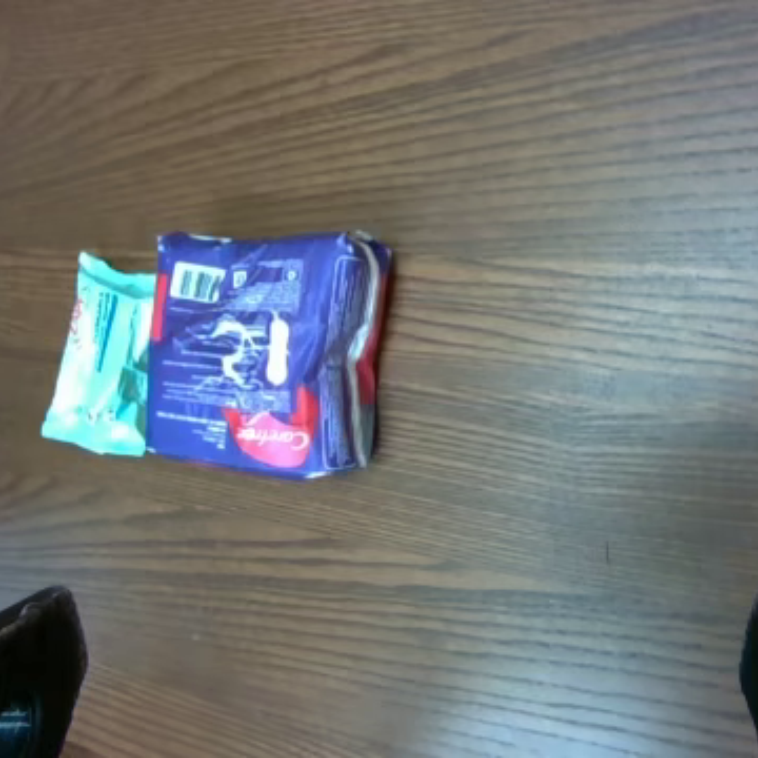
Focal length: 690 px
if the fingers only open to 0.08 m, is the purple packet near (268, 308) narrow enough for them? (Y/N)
N

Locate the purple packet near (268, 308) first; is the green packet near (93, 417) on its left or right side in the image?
Left

